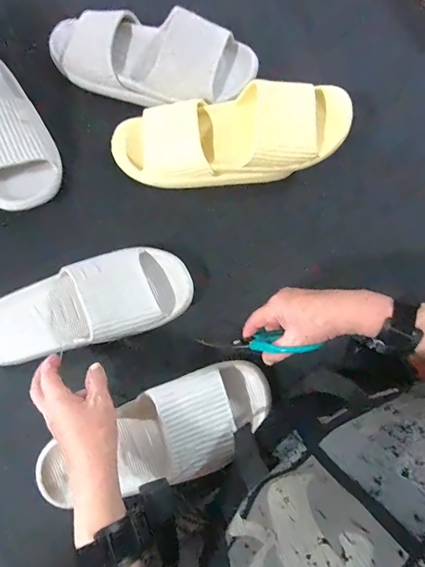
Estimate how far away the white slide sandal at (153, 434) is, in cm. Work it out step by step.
Endpoints: (37, 486), (271, 395)
True size ≈ 29.3 cm
Apparent size = √((271 - 37)² + (486 - 395)²) = 251 px
Focal length ≈ 390 px
Distance from the camera = focal length × true size / apparent size = 390 × 29.3 / 251 = 45.5 cm
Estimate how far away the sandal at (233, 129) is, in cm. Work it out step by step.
Endpoints: (119, 167), (352, 103)
True size ≈ 32.7 cm
Apparent size = √((352 - 119)² + (167 - 103)²) = 242 px
Distance from the camera = focal length × true size / apparent size = 390 × 32.7 / 242 = 52.7 cm
